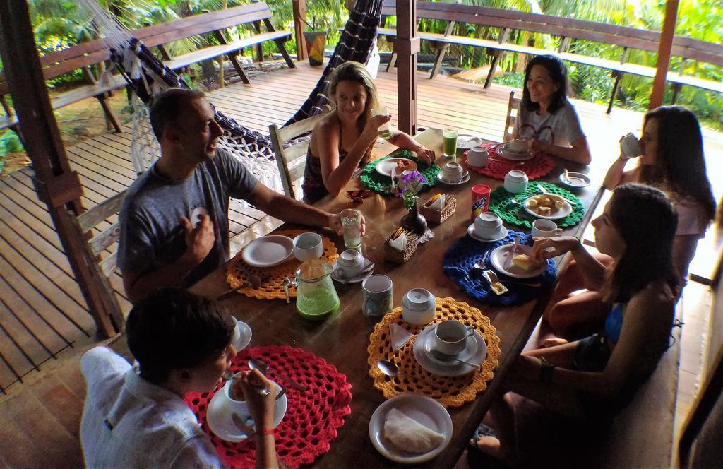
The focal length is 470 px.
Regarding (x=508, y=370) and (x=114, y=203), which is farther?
(x=114, y=203)

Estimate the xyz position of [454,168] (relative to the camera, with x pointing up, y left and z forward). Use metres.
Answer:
(0.28, -0.39, 1.96)

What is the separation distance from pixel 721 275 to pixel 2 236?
4.36 meters

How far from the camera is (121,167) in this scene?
4.20 metres

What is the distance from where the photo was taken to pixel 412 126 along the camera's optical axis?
348 centimetres

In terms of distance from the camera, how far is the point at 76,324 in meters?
2.48

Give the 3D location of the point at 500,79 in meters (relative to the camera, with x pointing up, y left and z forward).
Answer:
(2.14, -1.91, 6.46)

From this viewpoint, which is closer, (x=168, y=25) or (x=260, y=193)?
(x=260, y=193)

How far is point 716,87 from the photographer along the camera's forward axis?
3.67m

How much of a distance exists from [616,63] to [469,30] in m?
3.01

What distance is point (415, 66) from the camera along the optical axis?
3.47 metres

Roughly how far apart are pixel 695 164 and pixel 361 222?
1.24 metres

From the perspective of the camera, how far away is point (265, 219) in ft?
11.0

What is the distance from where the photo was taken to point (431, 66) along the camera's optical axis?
6262 mm

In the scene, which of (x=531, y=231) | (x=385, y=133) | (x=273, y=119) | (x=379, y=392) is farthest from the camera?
(x=273, y=119)

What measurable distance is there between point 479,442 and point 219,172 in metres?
1.33

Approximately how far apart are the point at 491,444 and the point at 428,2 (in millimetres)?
5244

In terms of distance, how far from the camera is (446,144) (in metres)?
2.17

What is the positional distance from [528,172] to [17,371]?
8.32 feet

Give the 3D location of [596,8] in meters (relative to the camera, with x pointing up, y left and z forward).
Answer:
(2.93, -3.05, 6.07)

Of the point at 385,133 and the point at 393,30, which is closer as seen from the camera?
the point at 385,133

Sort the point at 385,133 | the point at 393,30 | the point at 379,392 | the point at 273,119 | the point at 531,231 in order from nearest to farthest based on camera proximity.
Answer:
the point at 379,392 < the point at 531,231 < the point at 385,133 < the point at 273,119 < the point at 393,30

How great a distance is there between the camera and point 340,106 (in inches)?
84.7
